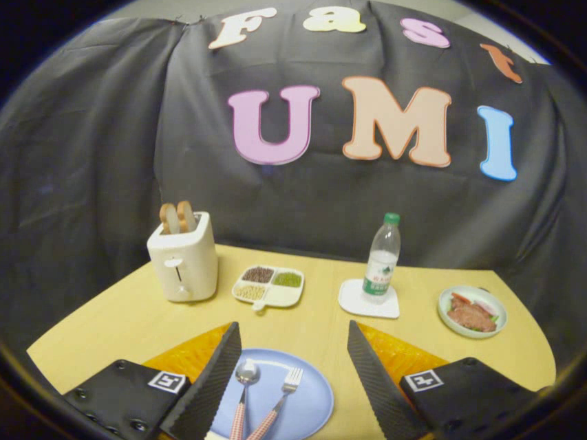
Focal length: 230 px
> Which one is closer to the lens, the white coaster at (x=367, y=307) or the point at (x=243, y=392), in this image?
The nearer one is the point at (x=243, y=392).
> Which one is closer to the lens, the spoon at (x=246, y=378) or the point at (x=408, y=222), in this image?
The nearer one is the spoon at (x=246, y=378).
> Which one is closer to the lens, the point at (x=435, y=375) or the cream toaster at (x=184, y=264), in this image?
The nearer one is the point at (x=435, y=375).
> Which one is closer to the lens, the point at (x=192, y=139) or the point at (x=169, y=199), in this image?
The nearer one is the point at (x=192, y=139).
